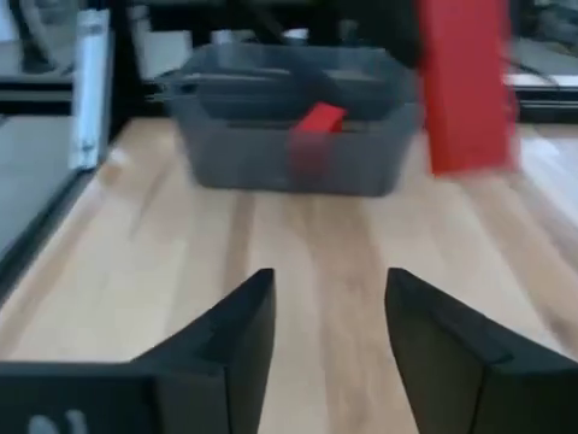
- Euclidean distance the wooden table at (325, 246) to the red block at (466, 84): 166 mm
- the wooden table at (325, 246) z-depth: 272 mm
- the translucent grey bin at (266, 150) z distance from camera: 299 mm
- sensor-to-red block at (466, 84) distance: 121 mm
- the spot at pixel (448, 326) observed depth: 71 mm
